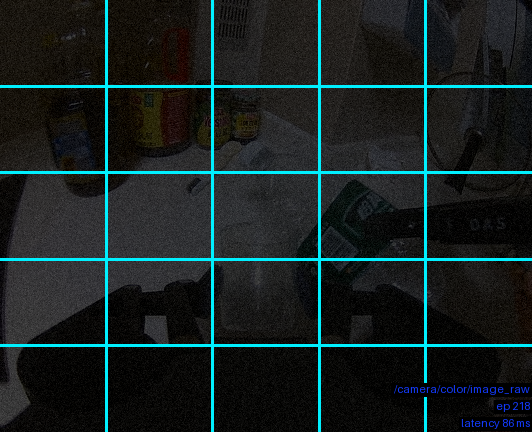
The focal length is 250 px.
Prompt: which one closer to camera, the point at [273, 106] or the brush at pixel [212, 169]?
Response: brush at pixel [212, 169]

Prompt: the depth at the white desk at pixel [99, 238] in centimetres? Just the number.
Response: 25.0

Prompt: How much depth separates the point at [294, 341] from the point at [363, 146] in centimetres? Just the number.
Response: 36.4

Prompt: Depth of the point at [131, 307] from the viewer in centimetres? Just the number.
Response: 7.5

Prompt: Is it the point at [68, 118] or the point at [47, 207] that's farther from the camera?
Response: point at [47, 207]

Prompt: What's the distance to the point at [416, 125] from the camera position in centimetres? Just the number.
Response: 56.1

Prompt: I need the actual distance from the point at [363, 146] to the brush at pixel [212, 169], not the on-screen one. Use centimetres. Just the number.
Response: 27.7

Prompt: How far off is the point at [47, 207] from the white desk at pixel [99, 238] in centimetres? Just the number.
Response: 13.4

